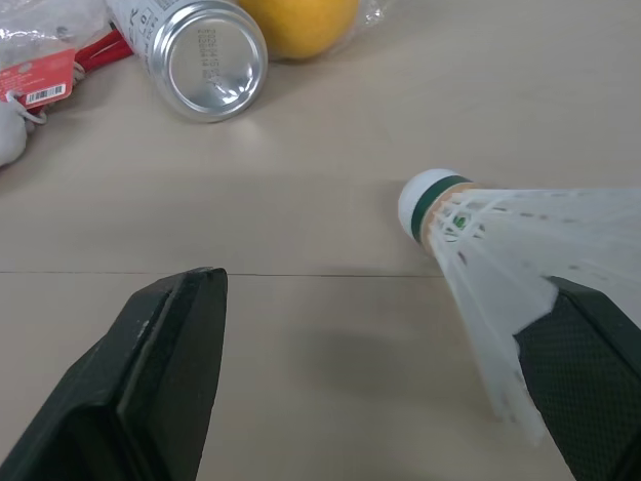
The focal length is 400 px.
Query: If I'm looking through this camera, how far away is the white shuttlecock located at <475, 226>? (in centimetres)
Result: 10.7 cm from the camera.
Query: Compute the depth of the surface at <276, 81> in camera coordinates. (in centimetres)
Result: Maybe 21.9 cm.
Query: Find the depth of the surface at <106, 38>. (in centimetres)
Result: The depth is 26.5 cm.
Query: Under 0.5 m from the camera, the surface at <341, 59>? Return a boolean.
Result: True
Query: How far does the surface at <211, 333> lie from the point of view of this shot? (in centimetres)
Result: It's 8.3 cm away.
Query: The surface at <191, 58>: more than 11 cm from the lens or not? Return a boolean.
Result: True
